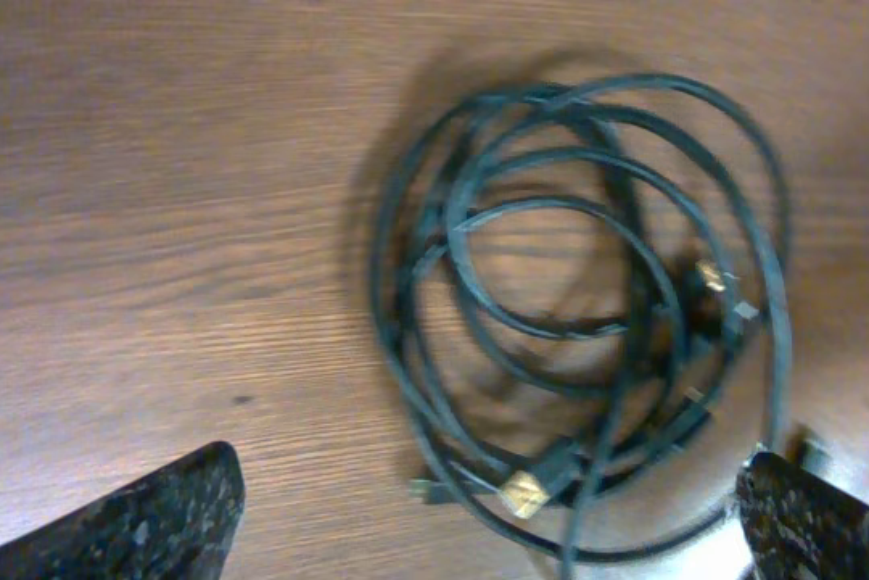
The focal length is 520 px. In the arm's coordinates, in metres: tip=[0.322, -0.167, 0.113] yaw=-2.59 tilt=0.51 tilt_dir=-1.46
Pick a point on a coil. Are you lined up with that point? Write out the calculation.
Coil: at (396, 323)
Going straight down, the gripper lands at: (430, 372)
Gap right in the picture ≈ -0.013 m
Gap up in the picture ≈ 0.020 m
Picture right, in the arm's axes = (cos(yaw), sin(yaw)) = (cos(-2.59), sin(-2.59)) = (-0.852, -0.524)
Picture up, in the arm's axes = (-sin(yaw), cos(yaw)) = (0.524, -0.852)
Move = gap right × picture right + gap up × picture up = -0.013 × (-0.852, -0.524) + 0.020 × (0.524, -0.852) = (0.022, -0.010) m
New position = tip + move = (0.322, -0.167) + (0.022, -0.010) = (0.344, -0.177) m
Distance to move = √(0.022² + (-0.010)²) = 0.024 m
Lined up (within 0.02 m)? 0.024 ≥ 0.02, so no
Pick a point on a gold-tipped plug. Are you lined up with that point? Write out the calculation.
Gold-tipped plug: at (527, 493)
Going straight down, the gripper lands at: (430, 372)
Gap right in the picture ≈ 0.038 m
Gap up in the picture ≈ -0.048 m
Picture right, in the arm's axes = (cos(yaw), sin(yaw)) = (cos(-2.59), sin(-2.59)) = (-0.852, -0.524)
Picture up, in the arm's axes = (-sin(yaw), cos(yaw)) = (0.524, -0.852)
Move = gap right × picture right + gap up × picture up = 0.038 × (-0.852, -0.524) + (-0.048) × (0.524, -0.852) = (-0.058, 0.021) m
New position = tip + move = (0.322, -0.167) + (-0.058, 0.021) = (0.264, -0.146) m
Distance to move = √((-0.058)² + 0.021²) = 0.062 m
Lined up (within 0.02 m)? 0.062 ≥ 0.02, so no
